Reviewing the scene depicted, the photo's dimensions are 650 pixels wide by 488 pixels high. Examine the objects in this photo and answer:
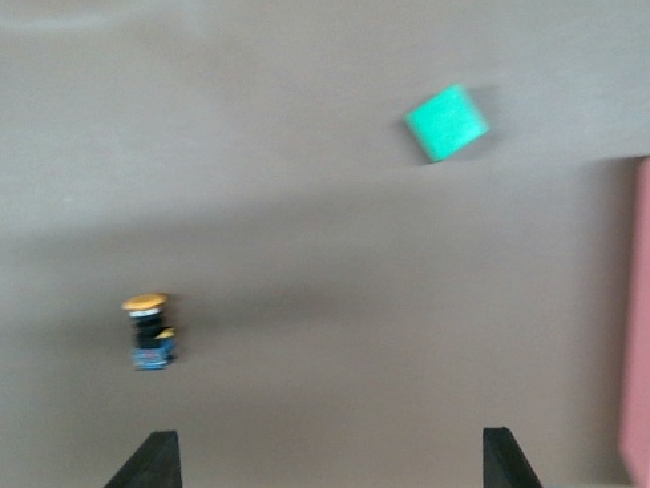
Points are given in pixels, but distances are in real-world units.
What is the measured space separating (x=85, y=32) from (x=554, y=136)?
0.487m

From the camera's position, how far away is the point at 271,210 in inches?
21.43

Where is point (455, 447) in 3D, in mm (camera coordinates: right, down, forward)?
(142, 221, 545)

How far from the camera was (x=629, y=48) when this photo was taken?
438 millimetres

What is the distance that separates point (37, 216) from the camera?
0.610 m

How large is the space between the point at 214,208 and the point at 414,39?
0.265m

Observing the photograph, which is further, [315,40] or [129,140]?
[129,140]

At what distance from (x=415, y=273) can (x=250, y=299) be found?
0.597 ft

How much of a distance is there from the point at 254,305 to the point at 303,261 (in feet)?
0.250

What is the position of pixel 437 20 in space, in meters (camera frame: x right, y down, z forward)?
(0.105, -0.208, 0.472)

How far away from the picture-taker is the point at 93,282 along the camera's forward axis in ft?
2.001

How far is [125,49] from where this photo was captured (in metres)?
0.548

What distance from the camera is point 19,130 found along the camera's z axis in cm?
59.5

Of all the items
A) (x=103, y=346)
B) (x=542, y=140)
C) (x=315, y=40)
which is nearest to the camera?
(x=542, y=140)

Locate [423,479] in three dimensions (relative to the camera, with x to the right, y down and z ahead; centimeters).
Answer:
(11.0, 26.2, 56.1)

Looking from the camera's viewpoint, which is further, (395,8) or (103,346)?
(103,346)

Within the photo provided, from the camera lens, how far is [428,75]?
0.482 m

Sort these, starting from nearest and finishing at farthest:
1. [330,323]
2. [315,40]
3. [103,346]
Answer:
1. [315,40]
2. [330,323]
3. [103,346]

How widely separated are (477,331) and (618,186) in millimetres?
195

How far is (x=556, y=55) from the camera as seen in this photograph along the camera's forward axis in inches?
17.84

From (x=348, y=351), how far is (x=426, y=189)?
19.2cm

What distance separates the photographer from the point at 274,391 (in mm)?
583

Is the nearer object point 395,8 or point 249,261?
point 395,8
